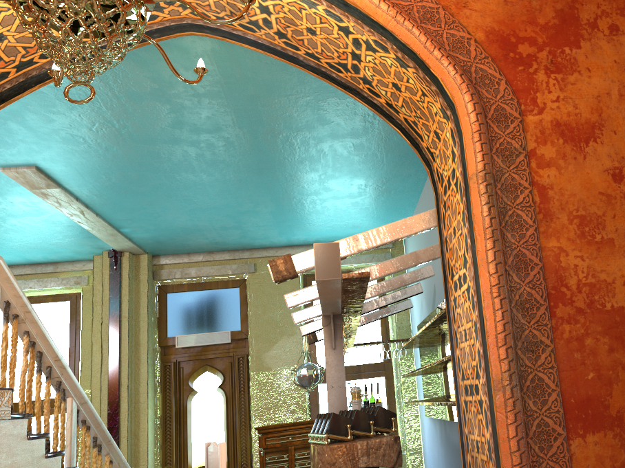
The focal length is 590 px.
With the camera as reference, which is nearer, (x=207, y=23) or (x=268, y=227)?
(x=207, y=23)

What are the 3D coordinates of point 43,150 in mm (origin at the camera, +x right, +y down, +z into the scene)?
(-2721, -844, 6946)

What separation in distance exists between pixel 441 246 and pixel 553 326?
4.48 ft

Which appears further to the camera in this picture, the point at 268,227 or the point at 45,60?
the point at 268,227

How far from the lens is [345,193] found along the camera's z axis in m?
8.58

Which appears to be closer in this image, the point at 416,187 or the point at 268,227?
the point at 416,187

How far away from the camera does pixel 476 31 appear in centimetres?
351

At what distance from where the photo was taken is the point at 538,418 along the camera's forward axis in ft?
9.34

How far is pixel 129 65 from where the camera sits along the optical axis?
5.39m

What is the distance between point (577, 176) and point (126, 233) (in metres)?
7.93

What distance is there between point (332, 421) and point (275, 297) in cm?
679

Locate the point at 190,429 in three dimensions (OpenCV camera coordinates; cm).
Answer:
(-200, 341, 1069)

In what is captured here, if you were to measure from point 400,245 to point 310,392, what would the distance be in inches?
124

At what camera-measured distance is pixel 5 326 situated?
5945 mm

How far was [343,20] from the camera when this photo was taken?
385 cm

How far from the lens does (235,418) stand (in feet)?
35.0

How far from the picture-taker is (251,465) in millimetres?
10399

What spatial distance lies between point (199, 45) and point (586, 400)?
13.2ft

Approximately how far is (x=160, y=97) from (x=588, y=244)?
4.24 metres

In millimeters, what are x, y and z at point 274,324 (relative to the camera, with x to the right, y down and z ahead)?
(-617, 1625, 10870)

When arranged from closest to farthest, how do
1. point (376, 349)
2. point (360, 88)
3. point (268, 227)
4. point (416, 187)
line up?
point (360, 88) → point (416, 187) → point (268, 227) → point (376, 349)

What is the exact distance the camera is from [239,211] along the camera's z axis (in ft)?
30.0

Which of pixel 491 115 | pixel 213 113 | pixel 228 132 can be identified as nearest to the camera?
pixel 491 115
